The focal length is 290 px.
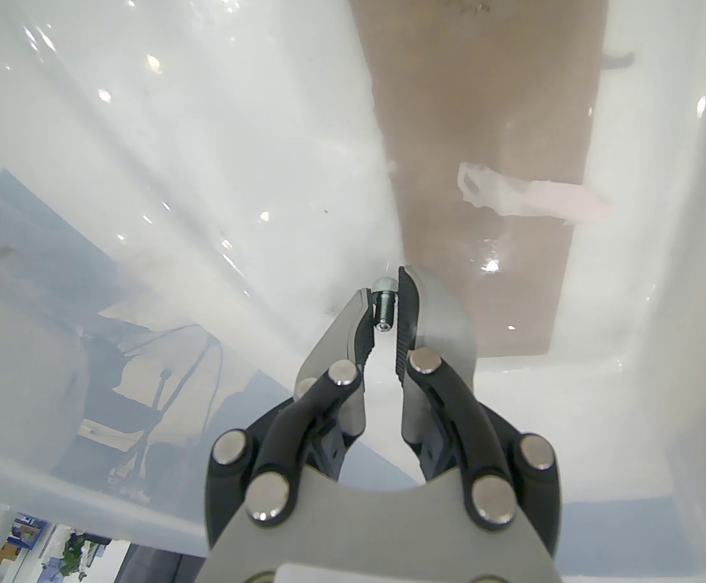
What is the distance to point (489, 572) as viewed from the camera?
4.8 cm

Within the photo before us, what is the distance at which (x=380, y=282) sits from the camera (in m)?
0.12

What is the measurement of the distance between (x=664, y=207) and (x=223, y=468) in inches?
6.06

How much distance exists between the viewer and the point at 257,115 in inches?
3.37

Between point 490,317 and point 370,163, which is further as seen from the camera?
point 490,317

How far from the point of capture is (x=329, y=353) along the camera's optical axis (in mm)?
96

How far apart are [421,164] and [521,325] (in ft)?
0.33

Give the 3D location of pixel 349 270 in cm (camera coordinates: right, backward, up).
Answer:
(0.0, -12.4, 0.9)

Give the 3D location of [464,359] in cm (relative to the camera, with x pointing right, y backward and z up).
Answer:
(3.8, -9.3, -2.3)

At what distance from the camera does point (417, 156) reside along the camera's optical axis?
86mm

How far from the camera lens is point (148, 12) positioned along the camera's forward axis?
0.07 meters

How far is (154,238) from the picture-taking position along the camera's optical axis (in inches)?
5.09

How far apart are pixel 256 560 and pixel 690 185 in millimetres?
153

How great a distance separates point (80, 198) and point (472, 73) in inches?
5.34

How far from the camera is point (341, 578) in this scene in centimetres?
5.0

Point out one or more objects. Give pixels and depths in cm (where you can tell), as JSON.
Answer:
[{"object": "small silver screw", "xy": [382, 298], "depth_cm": 11.9}, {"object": "clear plastic tray", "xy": [148, 176]}]

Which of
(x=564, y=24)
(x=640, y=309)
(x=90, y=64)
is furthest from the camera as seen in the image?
(x=640, y=309)

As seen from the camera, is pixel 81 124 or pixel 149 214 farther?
pixel 149 214
